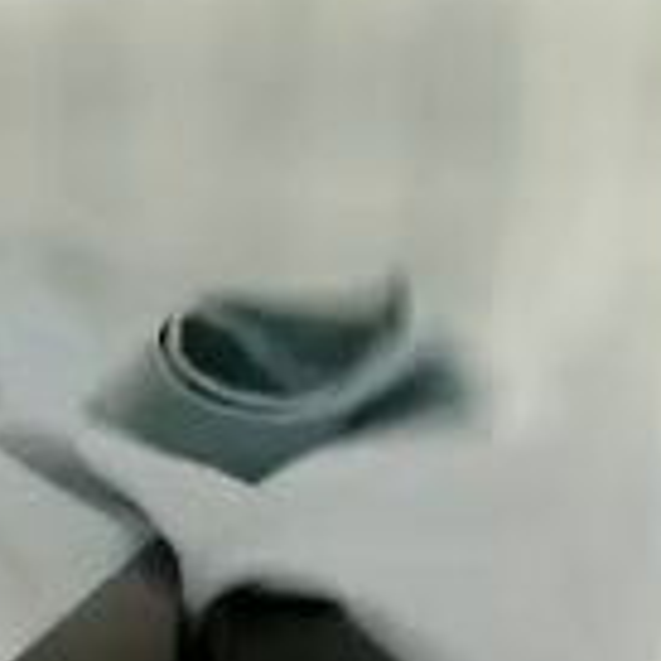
Point (552,195) sits 37.5 cm from the camera.
Straight-line distance, point (407,127) to point (552,195): 5.4 cm.
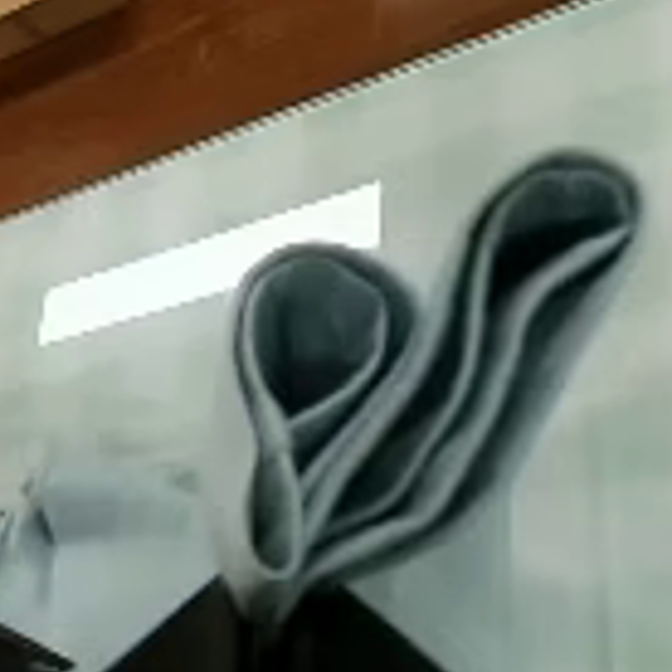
Point (60,620) sits 59.5 cm from the camera.
Straight-line distance, point (26,382) to point (202,552): 20.1 cm.
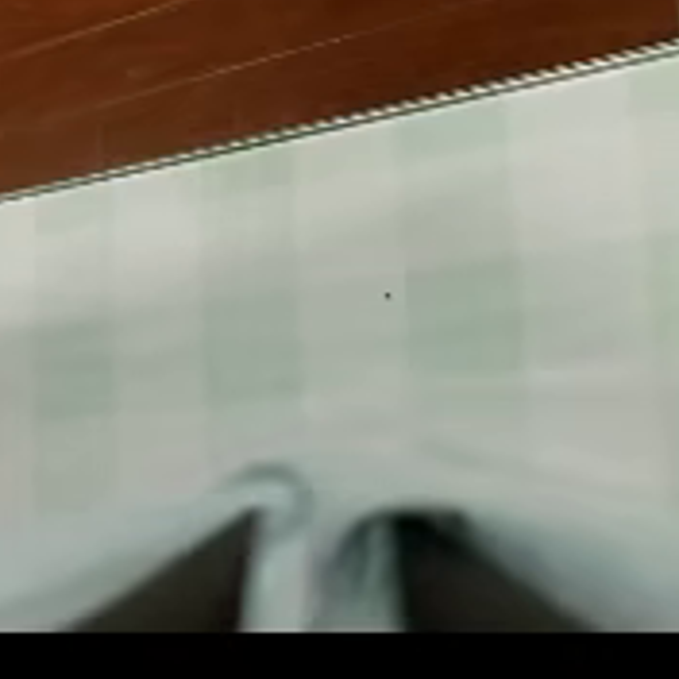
Point (237,457) sits 32.2 cm from the camera.
Straight-line distance, point (596,368) to point (306,549): 11.5 cm.
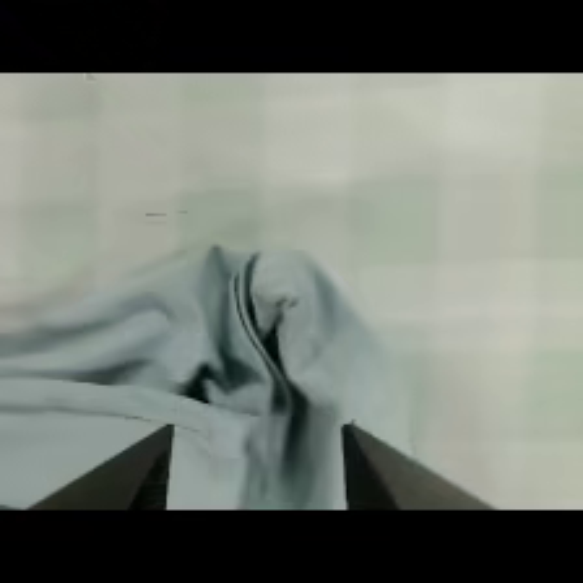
Point (42,206) sits 29.5 cm from the camera.
Straight-line distance, point (516,488) to point (230,443): 12.5 cm.
